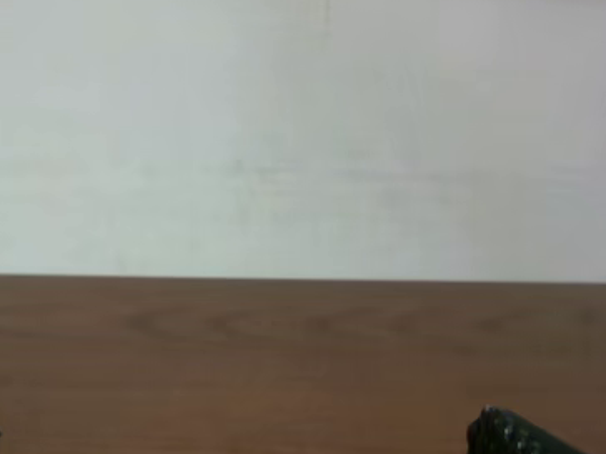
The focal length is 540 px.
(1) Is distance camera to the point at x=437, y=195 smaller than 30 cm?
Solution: no
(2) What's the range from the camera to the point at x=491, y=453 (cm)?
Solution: 9.8 cm
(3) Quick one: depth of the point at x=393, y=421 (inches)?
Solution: 18.2 in
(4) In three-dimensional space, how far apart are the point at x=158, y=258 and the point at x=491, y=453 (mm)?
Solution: 577 mm
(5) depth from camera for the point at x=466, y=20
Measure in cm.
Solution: 61.4 cm
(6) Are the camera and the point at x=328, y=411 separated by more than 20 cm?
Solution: yes
